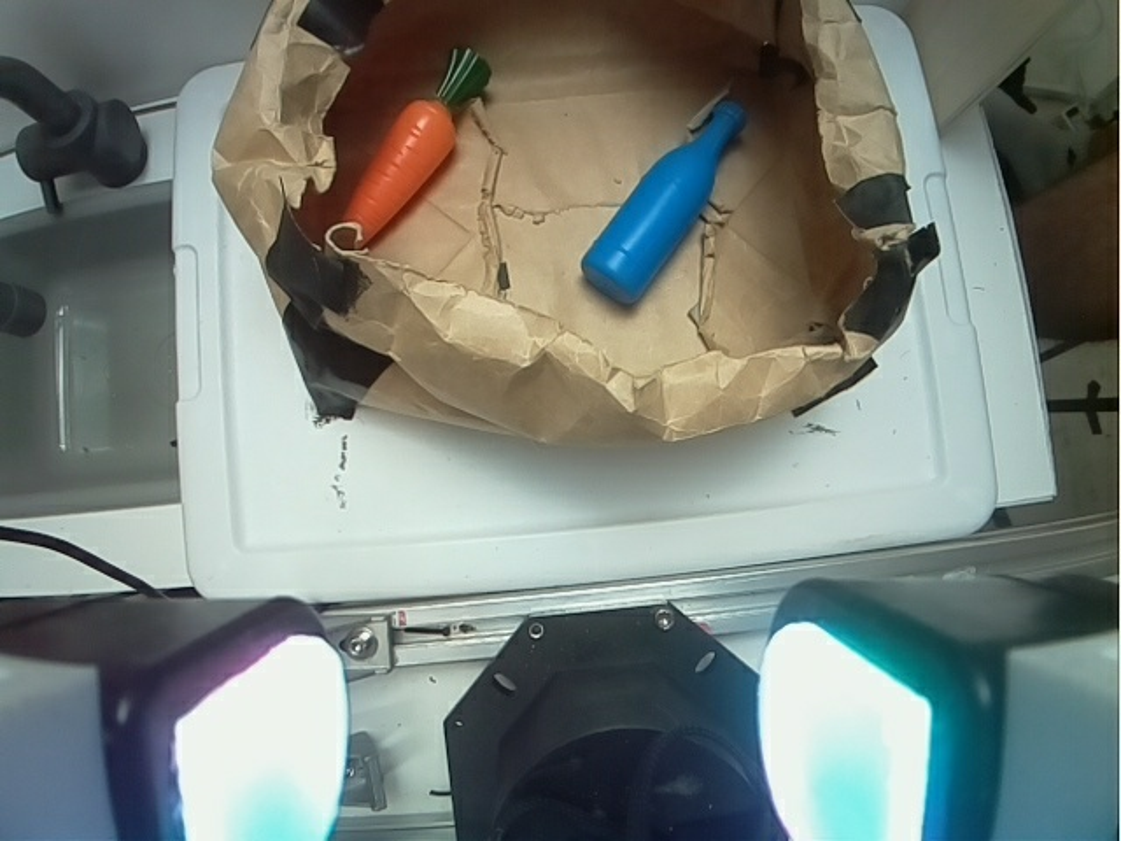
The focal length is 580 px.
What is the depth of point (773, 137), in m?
0.297
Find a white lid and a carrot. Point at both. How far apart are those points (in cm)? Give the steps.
White lid: at (578, 500), depth: about 28.9 cm
Carrot: at (400, 165), depth: about 28.0 cm
Gap in the image plane: about 18.7 cm
Depth gap = 28.9 - 28.0 = 0.9 cm
Distance = sqrt(gap in the image plane^2 + depth gap^2) = sqrt(18.7^2 + 0.9^2) = 18.7 cm
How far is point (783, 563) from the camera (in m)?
0.286
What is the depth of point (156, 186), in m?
0.312
